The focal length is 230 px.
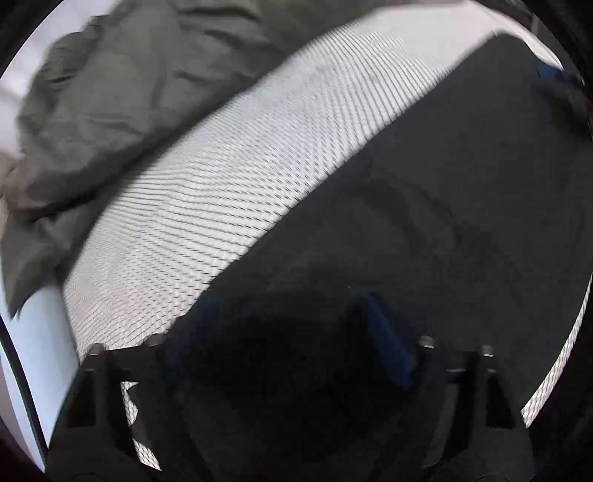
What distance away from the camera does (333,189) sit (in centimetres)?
20.6

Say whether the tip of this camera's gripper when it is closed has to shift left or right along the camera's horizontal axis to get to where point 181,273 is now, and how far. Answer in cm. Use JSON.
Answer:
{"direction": "left", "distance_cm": 11.8}

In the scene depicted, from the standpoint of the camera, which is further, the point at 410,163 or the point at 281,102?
the point at 281,102

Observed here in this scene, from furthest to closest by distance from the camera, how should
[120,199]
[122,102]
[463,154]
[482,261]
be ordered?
[120,199] > [122,102] > [463,154] > [482,261]

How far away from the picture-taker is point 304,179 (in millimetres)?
224

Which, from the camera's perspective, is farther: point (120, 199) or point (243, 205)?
point (120, 199)

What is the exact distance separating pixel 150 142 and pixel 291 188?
0.271 metres

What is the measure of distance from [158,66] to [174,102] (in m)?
0.079

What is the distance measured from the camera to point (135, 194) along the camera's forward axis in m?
0.296

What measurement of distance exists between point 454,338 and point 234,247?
21.3 centimetres

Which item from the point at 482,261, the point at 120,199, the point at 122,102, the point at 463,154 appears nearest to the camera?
the point at 482,261

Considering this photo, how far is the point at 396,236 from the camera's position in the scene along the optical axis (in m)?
0.160

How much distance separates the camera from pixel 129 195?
300mm

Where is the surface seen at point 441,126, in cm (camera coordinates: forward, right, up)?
(19.5, 17.3, 12.4)

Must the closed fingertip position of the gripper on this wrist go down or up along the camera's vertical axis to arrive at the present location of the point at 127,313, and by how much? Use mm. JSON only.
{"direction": "down", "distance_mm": 66}

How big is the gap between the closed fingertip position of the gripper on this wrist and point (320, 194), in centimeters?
11.0

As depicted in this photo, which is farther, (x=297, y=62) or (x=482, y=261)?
(x=297, y=62)

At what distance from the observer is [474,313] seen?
0.128m

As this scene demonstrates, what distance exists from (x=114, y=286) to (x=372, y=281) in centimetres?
32.5

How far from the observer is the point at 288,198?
221 mm

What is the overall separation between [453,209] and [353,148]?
0.387 ft

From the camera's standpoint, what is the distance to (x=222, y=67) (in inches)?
11.08

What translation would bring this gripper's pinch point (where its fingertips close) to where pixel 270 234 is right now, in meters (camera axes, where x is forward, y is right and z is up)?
(0.078, -0.018, 0.035)

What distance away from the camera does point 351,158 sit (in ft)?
0.696

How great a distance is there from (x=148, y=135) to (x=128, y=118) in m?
0.049

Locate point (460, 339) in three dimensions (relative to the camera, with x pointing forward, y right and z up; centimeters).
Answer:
(12.5, 13.2, -8.1)

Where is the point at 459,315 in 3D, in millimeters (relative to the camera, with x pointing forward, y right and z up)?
(132, 132, -63)
